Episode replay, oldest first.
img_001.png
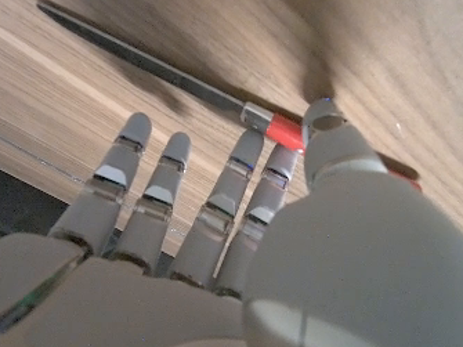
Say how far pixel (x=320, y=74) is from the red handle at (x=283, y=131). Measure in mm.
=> 31
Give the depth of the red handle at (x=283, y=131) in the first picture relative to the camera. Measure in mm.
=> 154
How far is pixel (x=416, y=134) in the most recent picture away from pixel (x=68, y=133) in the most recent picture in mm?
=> 277
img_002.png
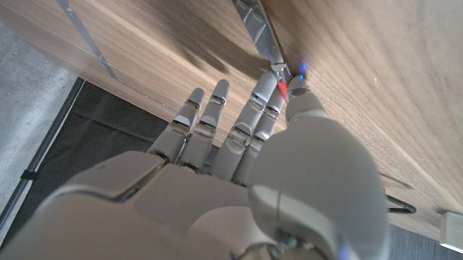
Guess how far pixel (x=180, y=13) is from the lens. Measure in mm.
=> 117
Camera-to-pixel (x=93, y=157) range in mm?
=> 571
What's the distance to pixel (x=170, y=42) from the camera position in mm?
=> 154
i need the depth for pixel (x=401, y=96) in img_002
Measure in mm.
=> 103
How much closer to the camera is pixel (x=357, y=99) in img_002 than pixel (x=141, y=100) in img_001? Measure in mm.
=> 75
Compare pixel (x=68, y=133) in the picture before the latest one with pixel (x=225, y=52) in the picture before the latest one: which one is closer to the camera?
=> pixel (x=225, y=52) in the picture before the latest one
